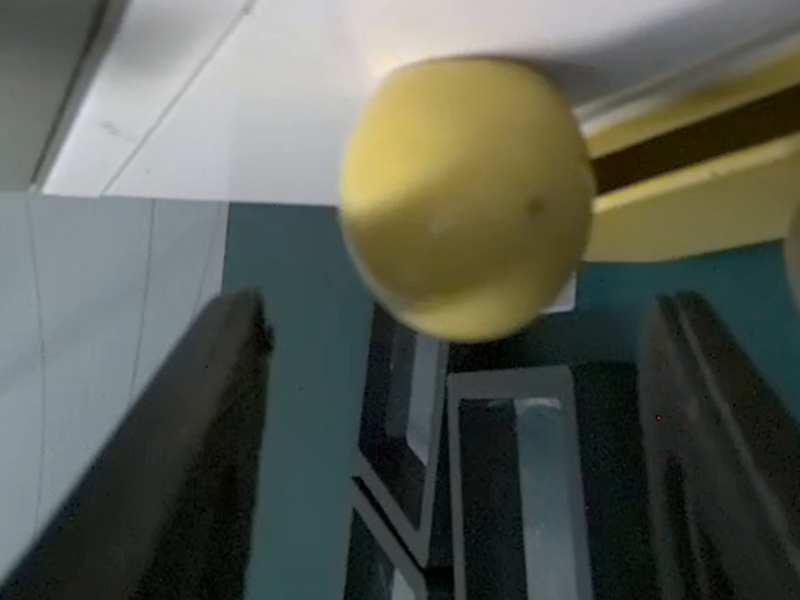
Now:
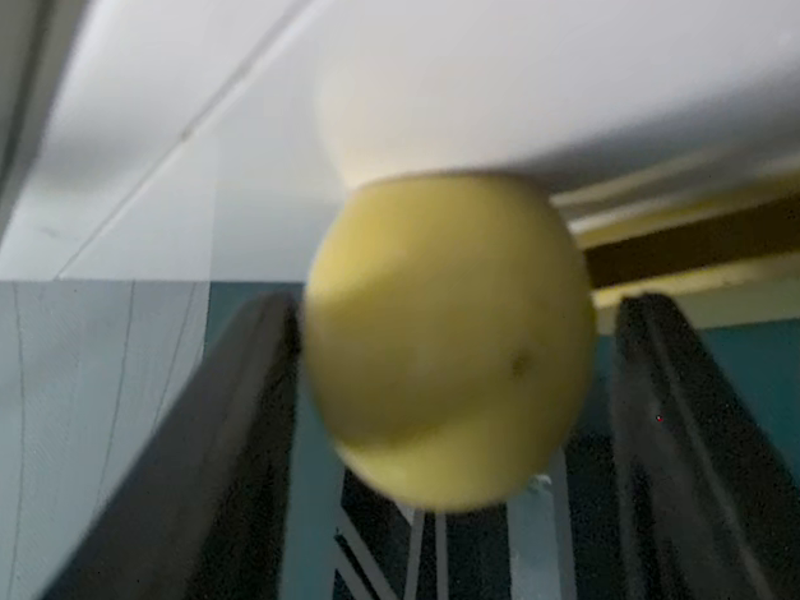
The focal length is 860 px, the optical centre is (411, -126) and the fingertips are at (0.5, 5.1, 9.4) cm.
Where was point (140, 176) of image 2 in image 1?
[202, 58]
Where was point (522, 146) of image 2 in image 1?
[535, 31]
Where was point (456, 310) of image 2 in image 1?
[476, 165]
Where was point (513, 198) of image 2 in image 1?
[526, 78]
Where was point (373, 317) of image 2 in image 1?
[405, 164]
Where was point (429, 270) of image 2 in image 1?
[453, 132]
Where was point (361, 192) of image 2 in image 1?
[389, 76]
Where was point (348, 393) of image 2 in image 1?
[379, 245]
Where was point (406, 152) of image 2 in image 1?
[432, 35]
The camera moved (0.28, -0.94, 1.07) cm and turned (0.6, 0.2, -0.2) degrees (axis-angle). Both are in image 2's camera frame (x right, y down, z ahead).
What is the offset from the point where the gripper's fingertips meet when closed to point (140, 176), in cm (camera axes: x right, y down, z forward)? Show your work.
Same point in image 1: (202, 58)
Lens distortion: small
With the camera's turn undone = (202, 58) rotated by (-0.6, -0.2, 0.2) degrees = (198, 67)
Parallax in y = 67 - 176 = -109 px
Pixels from centre = 67 - (-126) = 193 px
Depth = (focal length · move down - pixels from centre · move ahead) / parallax = (860 · (-0.94) - 193 · 1.07) / (-109) = (-808.4 - 206.51) / (-109) = -1014.91 / (-109) = 9.3 cm
Right of the camera ≈ -3.0 cm
Down from the camera ≈ 3.1 cm
From the fingertips = (right, down, depth) - fingertips = (-3.0, 3.1, 9.3) - (0.5, 5.1, 9.4) = (-3.5, -2.0, -0.1) cm
If I closed now, would that point be between the fingertips? no
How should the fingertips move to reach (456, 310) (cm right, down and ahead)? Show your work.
Same point in image 1: (476, 165)
Lens distortion: small
With the camera's turn undone = (476, 165) rotated by (-0.6, -0.2, 0.2) degrees = (472, 175)
Parallax in y = 175 - 310 = -135 px
Pixels from centre = 175 - (-126) = 301 px
Depth = (focal length · move down - pixels from centre · move ahead) / parallax = (860 · (-0.94) - 301 · 1.07) / (-135) = (-808.4 - 322.07) / (-135) = -1130.47 / (-135) = 8.4 cm
Right of the camera ≈ 0.4 cm
Down from the camera ≈ 4.0 cm
From the fingertips = (right, down, depth) - fingertips = (0.4, 4.0, 8.4) - (0.5, 5.1, 9.4) = (-0.1, -1.1, -1.0) cm
If I closed now, would that point be between the fingertips? maybe
